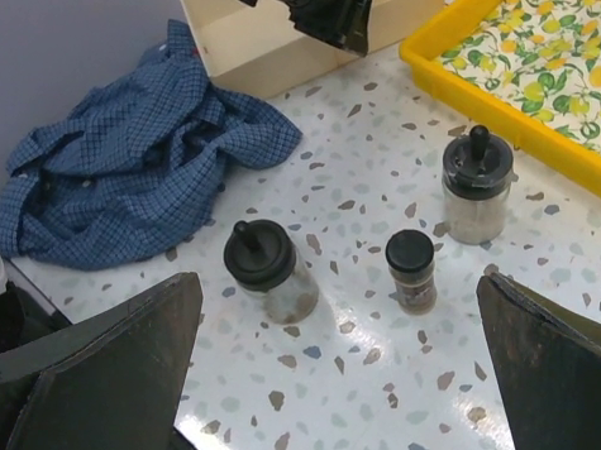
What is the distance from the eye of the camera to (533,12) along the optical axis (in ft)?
2.037

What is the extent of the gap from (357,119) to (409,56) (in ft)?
0.332

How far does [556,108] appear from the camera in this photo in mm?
535

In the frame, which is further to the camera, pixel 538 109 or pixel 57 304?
pixel 57 304

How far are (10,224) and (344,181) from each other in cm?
41.8

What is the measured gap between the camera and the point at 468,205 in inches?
17.64

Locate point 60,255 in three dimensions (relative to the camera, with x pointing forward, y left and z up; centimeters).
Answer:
(62.5, 29.0, -3.8)

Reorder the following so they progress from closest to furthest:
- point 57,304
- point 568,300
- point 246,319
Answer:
point 568,300
point 246,319
point 57,304

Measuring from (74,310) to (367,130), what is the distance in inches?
16.19

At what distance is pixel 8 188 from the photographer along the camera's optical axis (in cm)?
66.0

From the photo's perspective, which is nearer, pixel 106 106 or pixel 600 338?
pixel 600 338

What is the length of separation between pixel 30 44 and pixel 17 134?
0.126m

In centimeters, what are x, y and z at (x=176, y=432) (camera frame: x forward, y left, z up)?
(49.3, 12.0, -20.3)

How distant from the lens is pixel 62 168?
0.658 m

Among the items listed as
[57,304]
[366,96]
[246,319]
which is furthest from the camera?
[366,96]

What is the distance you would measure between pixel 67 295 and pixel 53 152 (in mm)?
199

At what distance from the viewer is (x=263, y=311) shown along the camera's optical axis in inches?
19.86

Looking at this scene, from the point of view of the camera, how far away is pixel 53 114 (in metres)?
0.753

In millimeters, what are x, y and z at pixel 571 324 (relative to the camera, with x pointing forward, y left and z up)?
(95, -54, -20)

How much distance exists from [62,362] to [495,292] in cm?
10.2

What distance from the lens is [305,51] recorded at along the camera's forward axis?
25.40 inches

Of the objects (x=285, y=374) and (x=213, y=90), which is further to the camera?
(x=213, y=90)

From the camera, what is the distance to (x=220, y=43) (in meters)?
0.777
